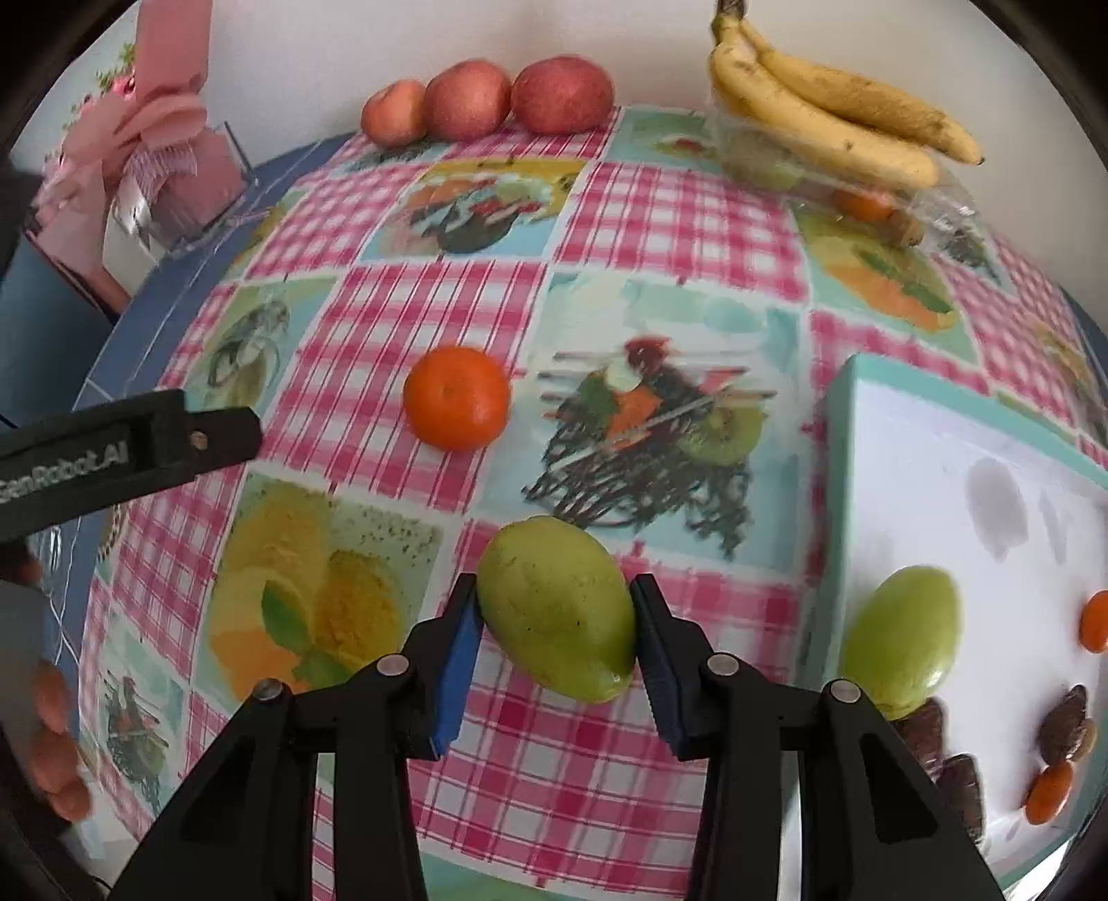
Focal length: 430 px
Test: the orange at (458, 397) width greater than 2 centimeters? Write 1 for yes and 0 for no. 1
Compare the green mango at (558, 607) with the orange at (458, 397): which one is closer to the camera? The green mango
